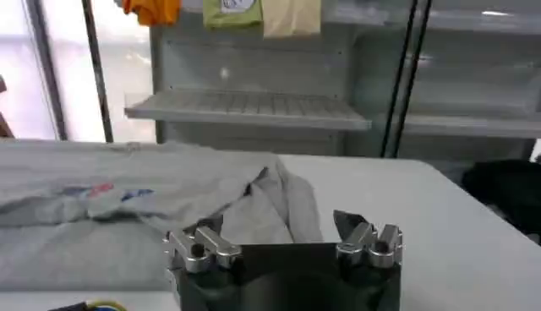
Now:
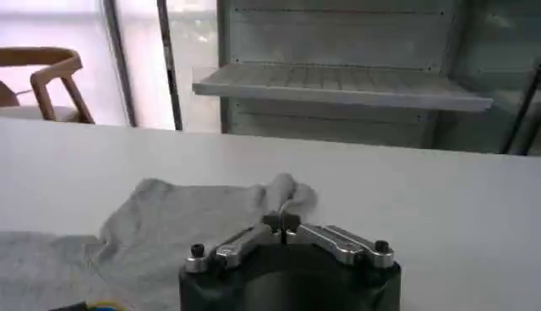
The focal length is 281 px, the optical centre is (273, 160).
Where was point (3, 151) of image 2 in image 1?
out of view
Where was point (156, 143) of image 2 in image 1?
[84, 154]
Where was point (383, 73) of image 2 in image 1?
[296, 100]
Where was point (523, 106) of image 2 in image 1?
[387, 126]
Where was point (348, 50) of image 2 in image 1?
[269, 80]
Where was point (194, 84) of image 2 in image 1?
[128, 108]
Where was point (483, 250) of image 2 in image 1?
[282, 205]
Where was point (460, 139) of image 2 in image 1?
[358, 153]
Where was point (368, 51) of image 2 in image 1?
[285, 81]
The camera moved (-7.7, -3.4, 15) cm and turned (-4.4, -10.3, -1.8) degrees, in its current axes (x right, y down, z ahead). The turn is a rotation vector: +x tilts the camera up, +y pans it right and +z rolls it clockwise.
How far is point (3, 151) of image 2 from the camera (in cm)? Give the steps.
Same point in image 1: out of view, so can't triangulate
Depth ≈ 32.4 cm
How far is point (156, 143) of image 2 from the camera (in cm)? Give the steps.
Same point in image 1: (84, 154)
Lens distortion: small
Without the rotation = (84, 154) rotated by (4.4, 10.3, 1.8) degrees = (150, 129)
Shift in y = 129 - 143 = -14 px
Pixels from centre = 129 - 160 = -31 px
Depth = (focal length × move down - pixels from centre × move ahead) / shift = (281 × (-3.4) - (-31) × 15) / (-14) = (-955.4 - (-465)) / (-14) = -490.4 / (-14) = 35.0 cm
